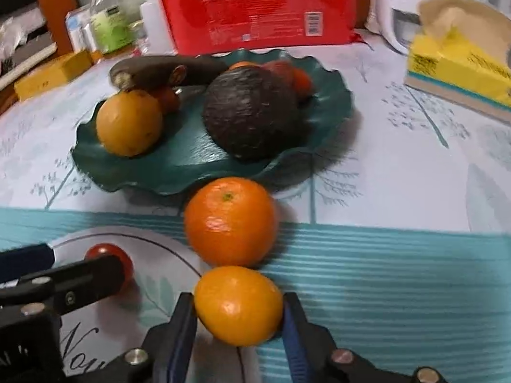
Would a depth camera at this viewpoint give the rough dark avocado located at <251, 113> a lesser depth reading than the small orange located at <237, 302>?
no
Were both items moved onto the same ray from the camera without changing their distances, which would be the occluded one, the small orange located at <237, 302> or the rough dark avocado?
the rough dark avocado
